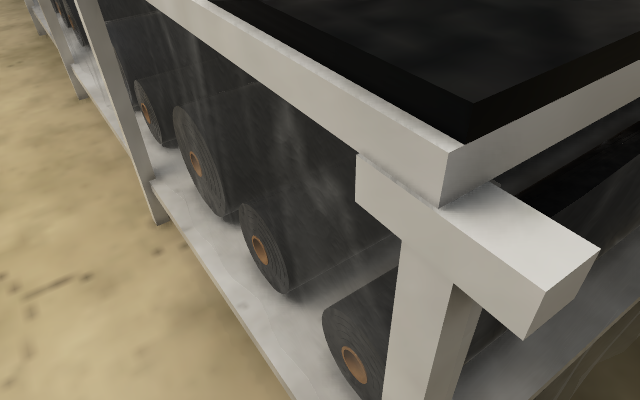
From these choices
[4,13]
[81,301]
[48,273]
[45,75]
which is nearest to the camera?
[81,301]

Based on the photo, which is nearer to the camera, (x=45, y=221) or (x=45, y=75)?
(x=45, y=221)

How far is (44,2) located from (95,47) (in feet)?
3.72

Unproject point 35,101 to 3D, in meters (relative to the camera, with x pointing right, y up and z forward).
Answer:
(-1.407, 0.487, 2.222)

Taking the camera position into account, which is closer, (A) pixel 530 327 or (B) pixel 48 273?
(A) pixel 530 327

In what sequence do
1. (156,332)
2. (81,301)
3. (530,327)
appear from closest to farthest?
(530,327) < (156,332) < (81,301)

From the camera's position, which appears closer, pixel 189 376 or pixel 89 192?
pixel 189 376

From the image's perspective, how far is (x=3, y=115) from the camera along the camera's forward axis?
6.957 feet

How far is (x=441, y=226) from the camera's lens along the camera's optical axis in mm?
252

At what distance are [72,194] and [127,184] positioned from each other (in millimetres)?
193

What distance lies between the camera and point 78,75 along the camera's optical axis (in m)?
2.01

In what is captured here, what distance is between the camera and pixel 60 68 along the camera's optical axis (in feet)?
8.28

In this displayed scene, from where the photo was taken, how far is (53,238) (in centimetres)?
147.0

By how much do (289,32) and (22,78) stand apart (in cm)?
268.6

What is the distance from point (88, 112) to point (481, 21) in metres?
2.20

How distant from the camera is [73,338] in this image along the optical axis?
1.18 meters

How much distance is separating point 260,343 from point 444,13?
2.606 ft

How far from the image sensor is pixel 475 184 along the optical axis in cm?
26.4

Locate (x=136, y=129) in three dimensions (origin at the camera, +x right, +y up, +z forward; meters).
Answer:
(-0.525, 0.202, 1.285)

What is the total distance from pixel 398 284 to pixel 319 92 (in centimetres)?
14.6

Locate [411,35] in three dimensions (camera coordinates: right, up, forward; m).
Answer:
(0.059, 0.106, 0.289)

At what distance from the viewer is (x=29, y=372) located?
1107mm

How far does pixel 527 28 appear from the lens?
0.960 ft
